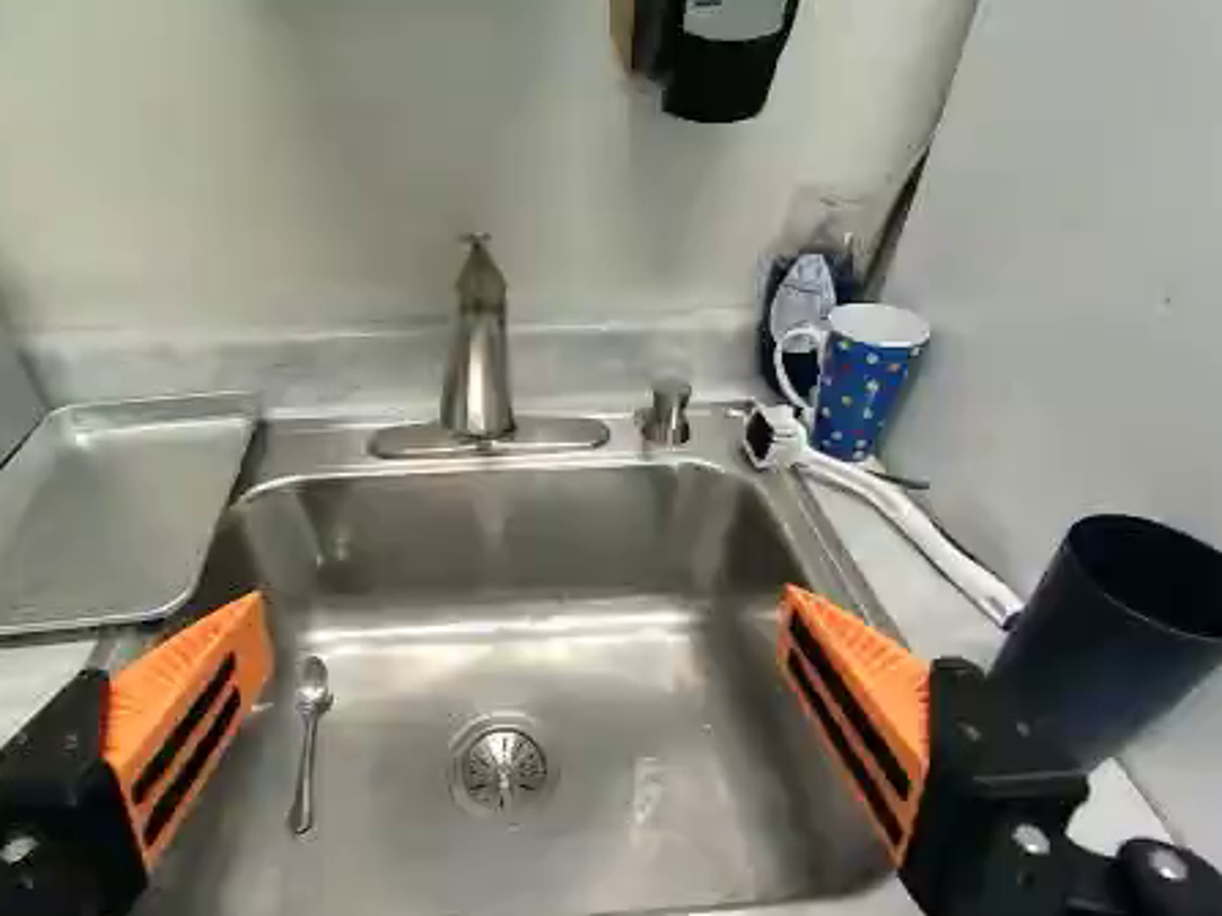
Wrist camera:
(1) Which would a lidar pulse from the camera bounce back from sooner: the dark cup or the faucet?
(A) the dark cup
(B) the faucet
Solution: A
(2) Which direction word would mislead someone about where the dark cup is relative to the faucet, right or left?
(A) right
(B) left
Solution: B
(3) To help someone find the dark cup, should I tell them to look left of the drain in the image?
(A) yes
(B) no
Solution: B
(4) A crop window starts centred on the image; to bring it closer to the metal tray @ x=88, y=537, should it slide left or right?
(A) left
(B) right
Solution: A
(5) Which side edge, right or left, could the metal tray @ x=88, y=537 reach only after the longer sideways trip?
(A) left
(B) right
Solution: B
